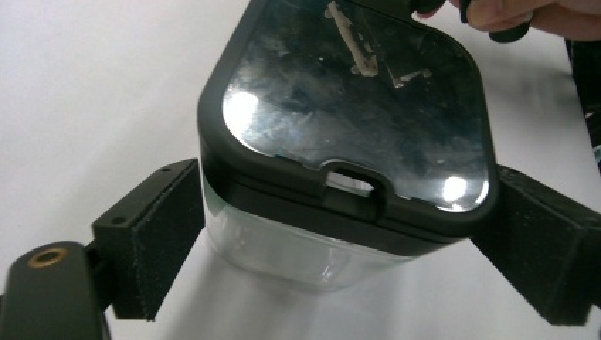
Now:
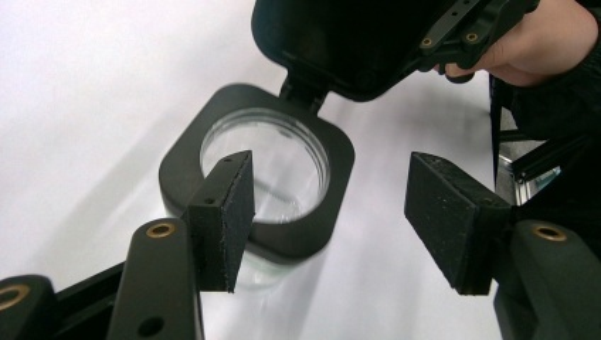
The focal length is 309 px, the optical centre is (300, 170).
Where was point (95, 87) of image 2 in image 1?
[98, 50]
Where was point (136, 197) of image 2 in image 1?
hidden
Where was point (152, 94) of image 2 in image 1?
[168, 56]
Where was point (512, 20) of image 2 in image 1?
out of view
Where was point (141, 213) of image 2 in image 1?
hidden
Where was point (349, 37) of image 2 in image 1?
out of view
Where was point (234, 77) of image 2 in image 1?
hidden
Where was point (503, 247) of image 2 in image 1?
on the gripper
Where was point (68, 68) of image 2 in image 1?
[64, 29]
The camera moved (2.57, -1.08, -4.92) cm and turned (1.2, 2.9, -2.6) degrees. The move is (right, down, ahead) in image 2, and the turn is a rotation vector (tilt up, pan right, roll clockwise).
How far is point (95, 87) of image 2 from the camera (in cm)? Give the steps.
In image 1: (98, 50)
Lens distortion: small
Without the rotation = (98, 50) rotated by (-1.2, -2.9, 2.6) degrees = (82, 44)
Disparity in y = 44 - 87 = -43 px
Pixels from centre = 44 - 170 = -126 px
Depth = (focal length · move down - pixels from centre · move ahead) / disparity = (309 · (-1.08) - (-126) · (-4.92)) / (-43) = (-333.72 - 619.92) / (-43) = -953.64 / (-43) = 22.2 cm
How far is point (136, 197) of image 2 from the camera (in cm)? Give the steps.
In image 1: hidden, so can't triangulate
Depth ≈ 18.9 cm
